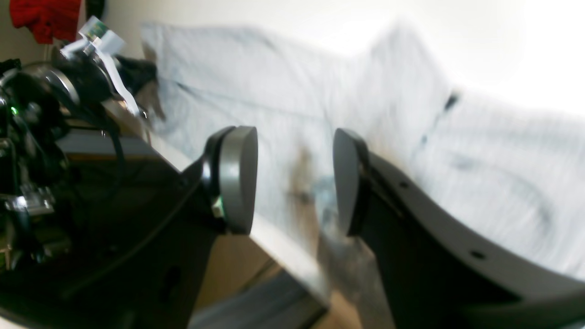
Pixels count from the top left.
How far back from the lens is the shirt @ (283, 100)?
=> Approximately 26.7 centimeters.
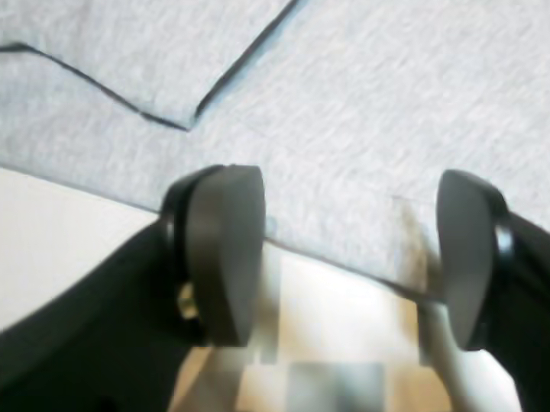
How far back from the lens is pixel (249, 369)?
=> Approximately 15.4 centimeters.
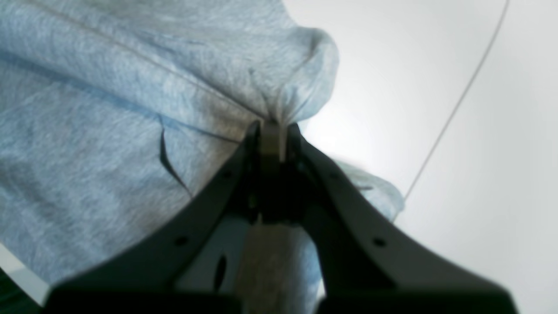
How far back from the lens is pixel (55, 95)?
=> Approximately 16.6 centimeters.
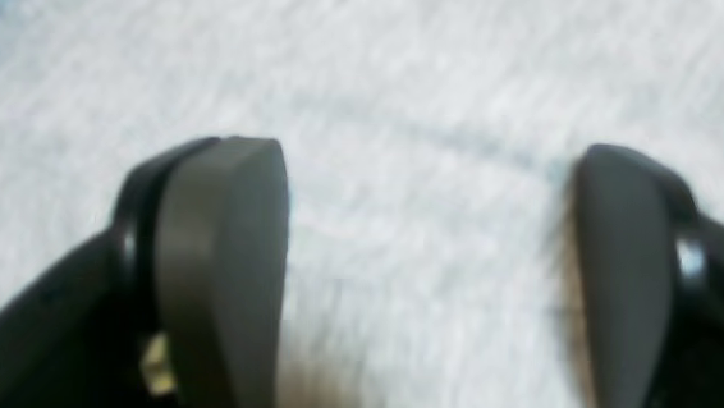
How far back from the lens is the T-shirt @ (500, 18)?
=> Approximately 12.3 centimeters.
